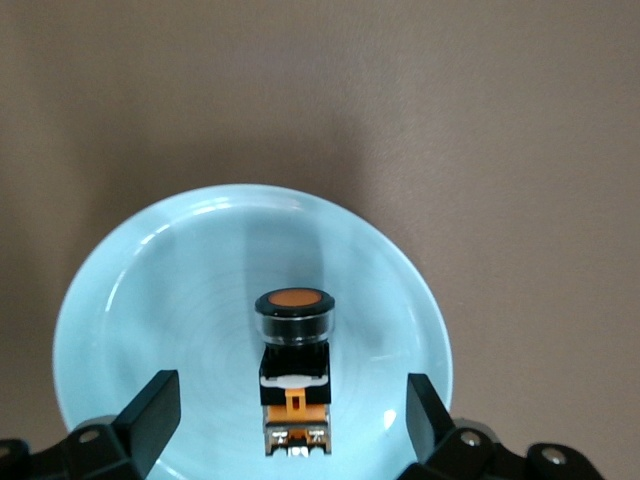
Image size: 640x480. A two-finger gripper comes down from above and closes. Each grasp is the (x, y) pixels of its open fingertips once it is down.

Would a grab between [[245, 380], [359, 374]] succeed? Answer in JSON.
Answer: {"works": true}

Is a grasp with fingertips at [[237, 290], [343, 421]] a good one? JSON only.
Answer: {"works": true}

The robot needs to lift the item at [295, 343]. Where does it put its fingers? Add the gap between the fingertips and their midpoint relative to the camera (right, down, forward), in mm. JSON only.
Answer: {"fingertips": [[245, 354], [354, 354]], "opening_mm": 52, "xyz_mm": [-11, 53, 184]}

